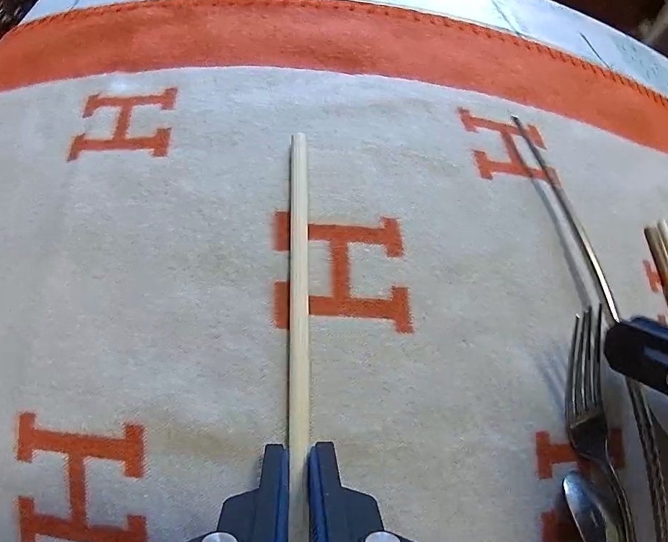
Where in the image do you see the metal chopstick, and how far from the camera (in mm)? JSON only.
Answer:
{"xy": [566, 218], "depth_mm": 185}

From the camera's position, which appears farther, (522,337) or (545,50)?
(545,50)

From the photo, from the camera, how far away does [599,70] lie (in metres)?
0.263

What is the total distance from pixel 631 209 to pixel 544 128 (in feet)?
0.206

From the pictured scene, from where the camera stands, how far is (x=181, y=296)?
0.143 m

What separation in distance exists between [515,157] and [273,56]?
127mm

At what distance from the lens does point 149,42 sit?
0.205 m

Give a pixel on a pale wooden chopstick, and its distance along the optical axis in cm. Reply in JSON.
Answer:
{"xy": [297, 290], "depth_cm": 14.9}

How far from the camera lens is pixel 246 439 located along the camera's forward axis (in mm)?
126

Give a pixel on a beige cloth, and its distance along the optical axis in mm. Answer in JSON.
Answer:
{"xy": [148, 326], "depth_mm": 137}

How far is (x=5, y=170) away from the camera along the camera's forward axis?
0.160 m

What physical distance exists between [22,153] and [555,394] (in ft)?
0.812

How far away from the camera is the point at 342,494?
0.296ft

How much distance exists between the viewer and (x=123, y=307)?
13.9 cm

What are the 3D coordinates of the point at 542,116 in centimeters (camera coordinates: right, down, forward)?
(11.5, -8.9, 21.7)

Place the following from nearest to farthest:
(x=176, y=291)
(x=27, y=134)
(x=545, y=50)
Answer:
(x=176, y=291)
(x=27, y=134)
(x=545, y=50)

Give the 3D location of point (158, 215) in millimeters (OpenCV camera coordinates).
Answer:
(-64, -22, 156)

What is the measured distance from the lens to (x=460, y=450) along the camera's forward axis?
133 millimetres

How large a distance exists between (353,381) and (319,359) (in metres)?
0.013

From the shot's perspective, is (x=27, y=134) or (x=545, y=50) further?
(x=545, y=50)
